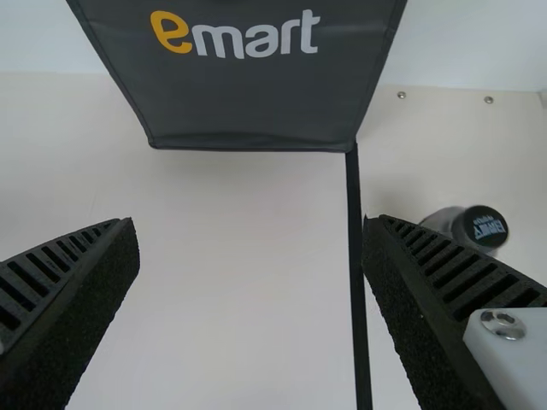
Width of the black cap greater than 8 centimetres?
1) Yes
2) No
2
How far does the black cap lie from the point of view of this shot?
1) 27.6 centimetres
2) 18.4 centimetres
1
